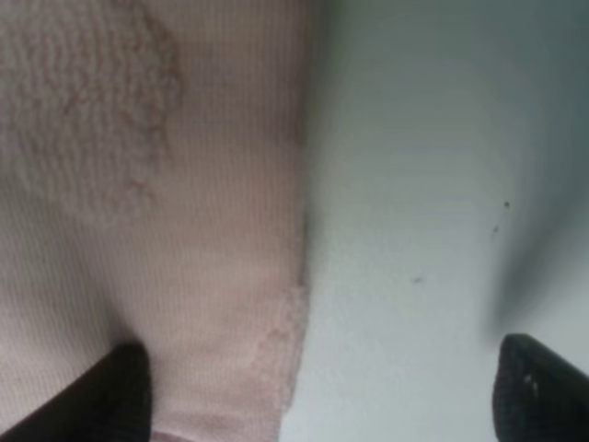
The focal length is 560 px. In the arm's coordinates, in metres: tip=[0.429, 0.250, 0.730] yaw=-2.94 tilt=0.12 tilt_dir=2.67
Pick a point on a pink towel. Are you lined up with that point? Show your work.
Pink towel: pixel (152, 204)
Spot straight below the gripper: (314, 354)
Error right in the image ~ -0.030 m
Error up in the image ~ 0.040 m
Image right, in the arm's axes = (cos(yaw), sin(yaw)) = (cos(-2.94), sin(-2.94)) = (-0.980, -0.200)
Image up, in the arm's axes = (-sin(yaw), cos(yaw)) = (0.200, -0.980)
Move = error right * image right + error up * image up = -0.030 * (-0.980, -0.200) + 0.040 * (0.200, -0.980) = (0.037, -0.033) m
New position = tip + move = (0.429, 0.250) + (0.037, -0.033) = (0.466, 0.217) m
Length of the move = sqrt(0.037**2 + (-0.033)**2) = 0.050 m
Lined up (within 0.02 m)? 0.050 >= 0.02, so no
